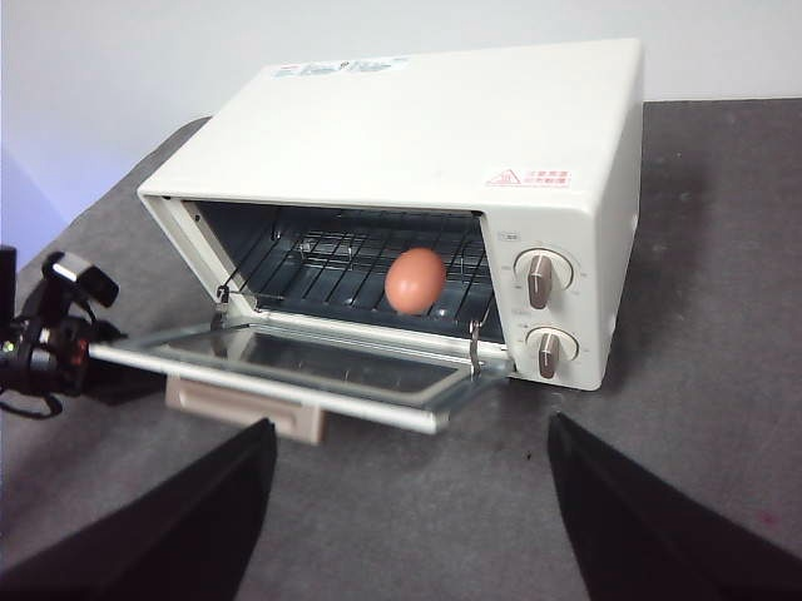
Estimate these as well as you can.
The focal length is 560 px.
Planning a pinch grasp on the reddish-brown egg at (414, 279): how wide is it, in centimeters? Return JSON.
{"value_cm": 4.4}

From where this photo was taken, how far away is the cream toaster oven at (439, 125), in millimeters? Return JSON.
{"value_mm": 406}

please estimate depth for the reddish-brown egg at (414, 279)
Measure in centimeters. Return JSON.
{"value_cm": 41.8}

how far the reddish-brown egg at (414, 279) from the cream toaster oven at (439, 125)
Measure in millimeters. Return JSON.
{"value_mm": 112}

